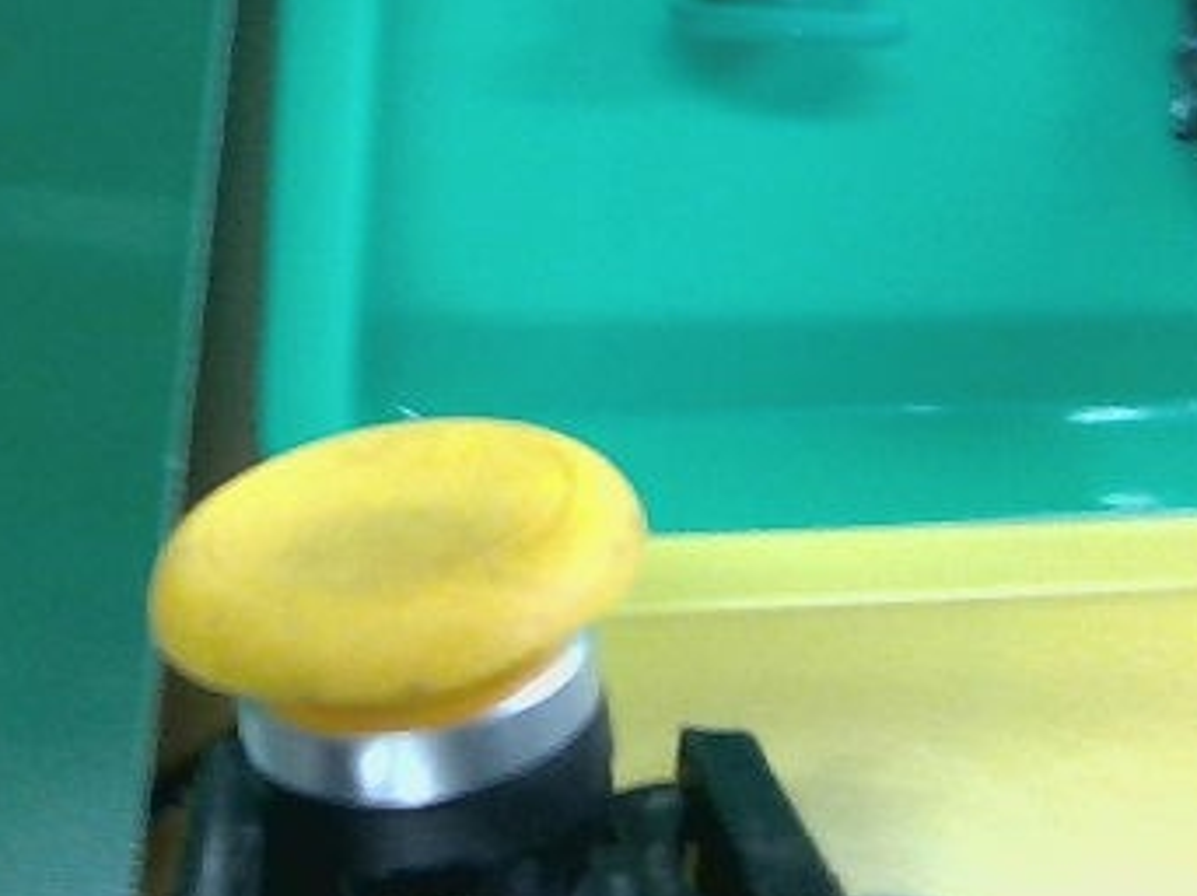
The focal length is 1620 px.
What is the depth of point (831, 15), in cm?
25.8
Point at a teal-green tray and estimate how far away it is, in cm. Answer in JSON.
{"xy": [925, 281], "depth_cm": 30.1}
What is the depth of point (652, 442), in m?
0.292
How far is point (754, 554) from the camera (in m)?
0.274
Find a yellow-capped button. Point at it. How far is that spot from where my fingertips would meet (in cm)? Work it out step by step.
Where the fingertips would meet: at (484, 846), depth ≈ 16.0 cm
Yellow-capped button: at (390, 572), depth ≈ 14.7 cm
Ahead = object depth − fingertip depth = 14.7 − 16.0 = -1.3 cm
Right of the fingertips ≈ -0.9 cm
Down from the fingertips ≈ -3.0 cm
Total distance = √(ahead² + right² + down²) = √((-1.3)² + (-0.9)² + (-3.0)²) = 3.4 cm
